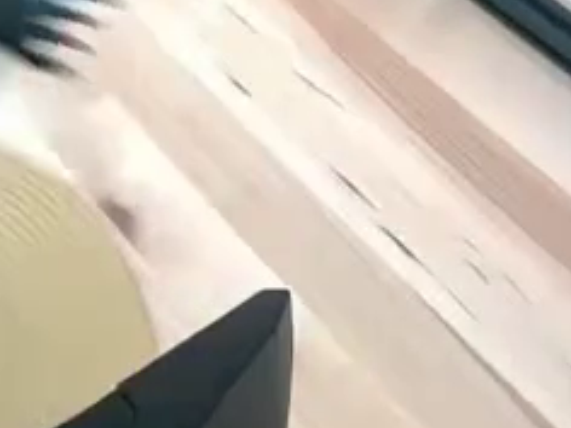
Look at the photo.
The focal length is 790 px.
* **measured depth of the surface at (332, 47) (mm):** 439
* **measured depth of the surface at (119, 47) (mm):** 474
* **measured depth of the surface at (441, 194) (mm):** 392
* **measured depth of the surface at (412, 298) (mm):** 377
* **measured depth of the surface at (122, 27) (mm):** 478
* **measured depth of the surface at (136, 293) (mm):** 411
